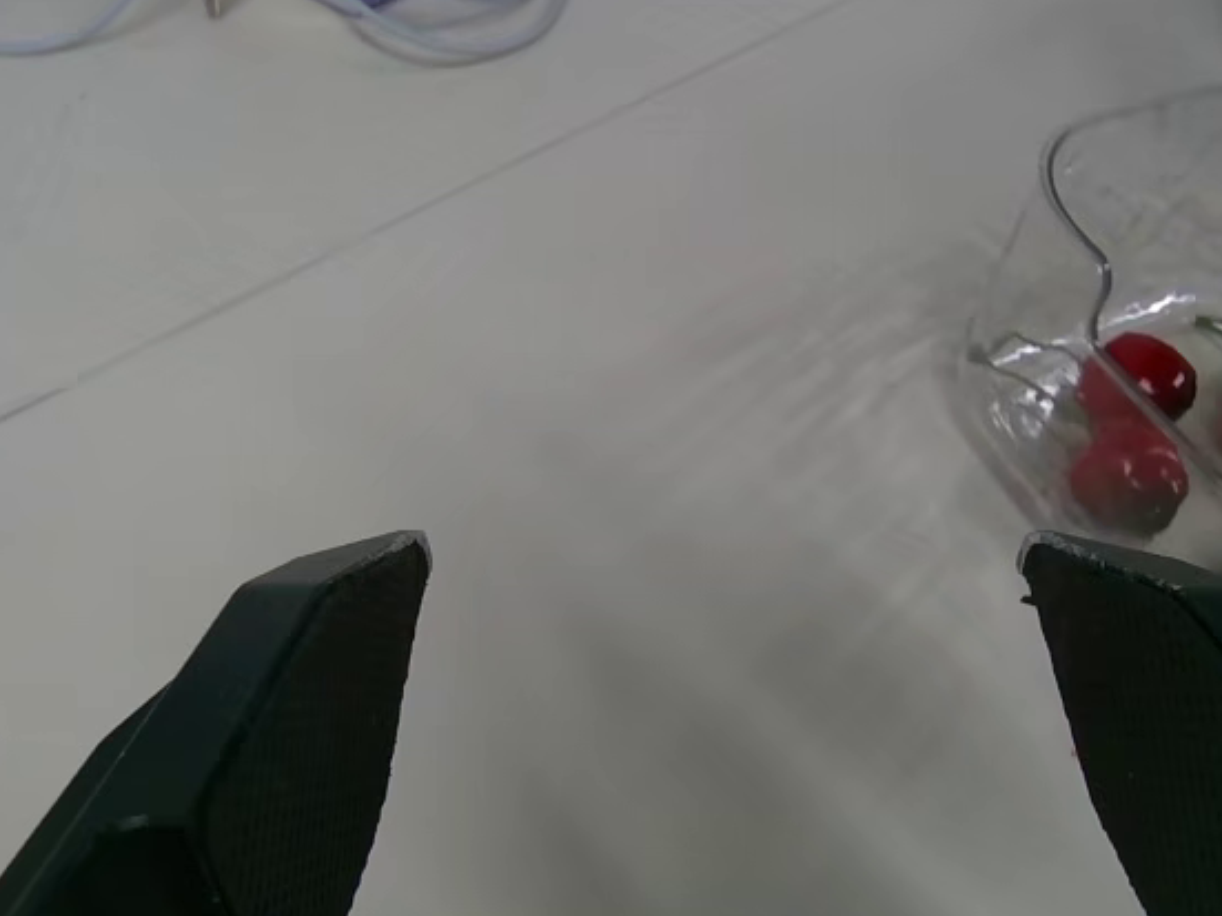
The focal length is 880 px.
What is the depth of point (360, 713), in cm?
8.0
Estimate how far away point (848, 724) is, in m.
0.20
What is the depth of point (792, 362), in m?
0.27
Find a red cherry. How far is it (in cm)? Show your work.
Pixel: (1129, 477)
Endpoints: (1093, 442), (1170, 519)
Apparent size = sqrt((1170 - 1093)^2 + (519 - 442)^2) = 109 px
Actual size: about 2.8 cm
Depth = focal length * actual size / apparent size = 880 * 2.8 / 109 = 22.6 cm
